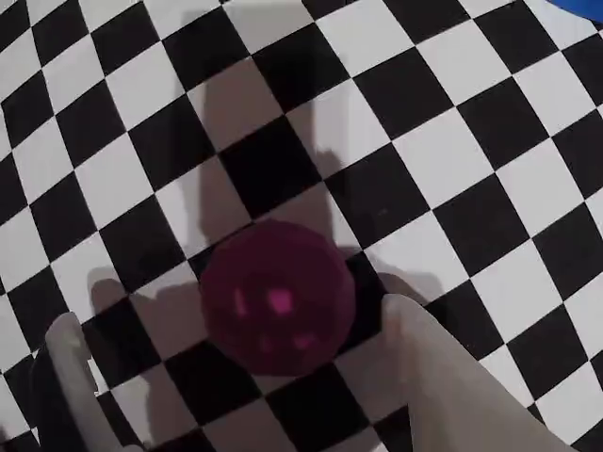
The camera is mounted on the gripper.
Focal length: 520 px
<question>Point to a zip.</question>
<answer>Not visible.</answer>
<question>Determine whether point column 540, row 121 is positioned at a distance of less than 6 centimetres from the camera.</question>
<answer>No.</answer>
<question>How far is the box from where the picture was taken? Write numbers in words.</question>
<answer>Not visible.</answer>
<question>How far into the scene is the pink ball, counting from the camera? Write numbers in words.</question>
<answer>Ten centimetres.</answer>
